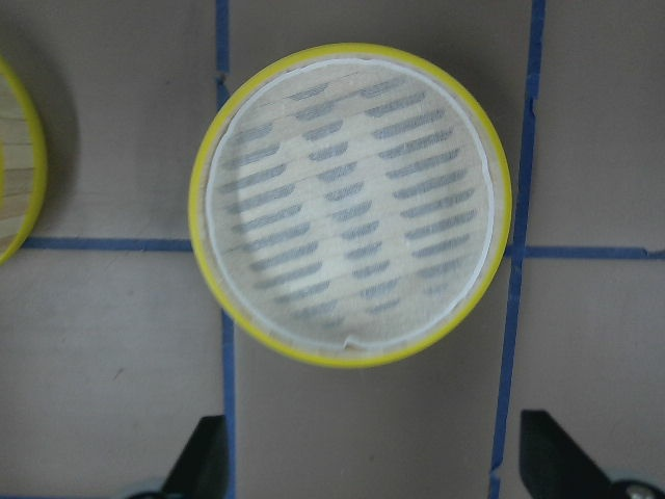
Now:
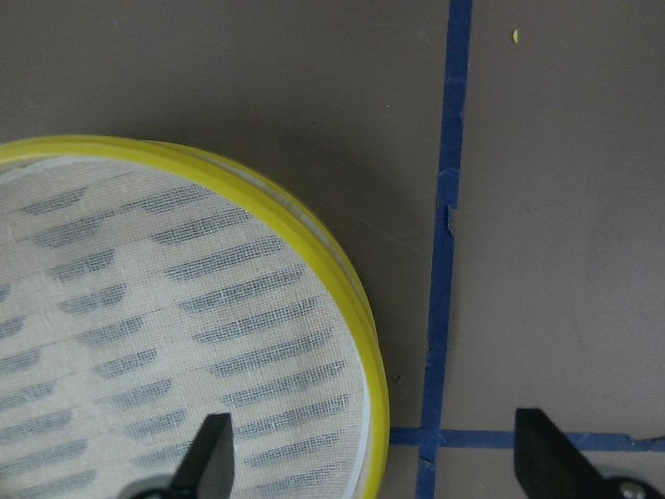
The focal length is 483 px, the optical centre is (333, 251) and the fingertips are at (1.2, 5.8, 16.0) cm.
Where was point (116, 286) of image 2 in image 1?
[344, 142]
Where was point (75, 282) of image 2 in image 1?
[319, 140]
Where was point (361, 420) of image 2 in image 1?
[485, 225]
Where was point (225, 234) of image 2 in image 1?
[409, 109]
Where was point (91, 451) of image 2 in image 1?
[321, 249]
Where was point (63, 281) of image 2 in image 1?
[312, 140]
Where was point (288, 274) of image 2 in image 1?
[444, 133]
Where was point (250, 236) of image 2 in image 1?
[424, 110]
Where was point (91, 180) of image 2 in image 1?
[333, 77]
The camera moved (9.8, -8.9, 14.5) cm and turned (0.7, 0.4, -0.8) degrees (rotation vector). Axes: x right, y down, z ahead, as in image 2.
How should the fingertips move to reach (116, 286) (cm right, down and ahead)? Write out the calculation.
Match in image 1: (344, 142)
Lens distortion: small
Without the rotation = (344, 142) rotated by (-0.7, -0.4, 0.8) degrees = (342, 148)
Parallax in x = 342 − 116 = 226 px
Pixels from centre = 342 − 333 = 9 px
Depth = (focal length × move right − pixels from centre × move ahead) / parallax = (483 × 9.8 − 9 × 14.5) / 226 = (4733.4 − 130.5) / 226 = 4602.9 / 226 = 20.4 cm
Right of the camera = (x − centre x) × depth / focal length = (116 − 333) × 20.4 / 483 = -9.2 cm
Down from the camera = (y − centre y) × depth / focal length = (286 − 251) × 20.4 / 483 = 1.5 cm
From the fingertips = (right, down, depth) − fingertips = (-9.2, 1.5, 20.4) − (1.2, 5.8, 16.0) = (-10.4, -4.3, 4.4) cm
Is that point where the fingertips would close? no
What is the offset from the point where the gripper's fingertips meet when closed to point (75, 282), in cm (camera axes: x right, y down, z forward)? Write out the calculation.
Match in image 1: (319, 140)
Lens distortion: small
Without the rotation = (319, 140) rotated by (-0.7, -0.4, 0.8) degrees = (317, 146)
Parallax in x = 317 − 75 = 242 px
Pixels from centre = 317 − 333 = -16 px
Depth = (focal length × move right − pixels from centre × move ahead) / parallax = (483 × 9.8 − (-16) × 14.5) / 242 = (4733.4 − (-232)) / 242 = 4965.4 / 242 = 20.5 cm
Right of the camera = (x − centre x) × depth / focal length = (75 − 333) × 20.5 / 483 = -11.0 cm
Down from the camera = (y − centre y) × depth / focal length = (282 − 251) × 20.5 / 483 = 1.3 cm
From the fingertips = (right, down, depth) − fingertips = (-11.0, 1.3, 20.5) − (1.2, 5.8, 16.0) = (-12.2, -4.5, 4.5) cm
Is that point where the fingertips would close? no
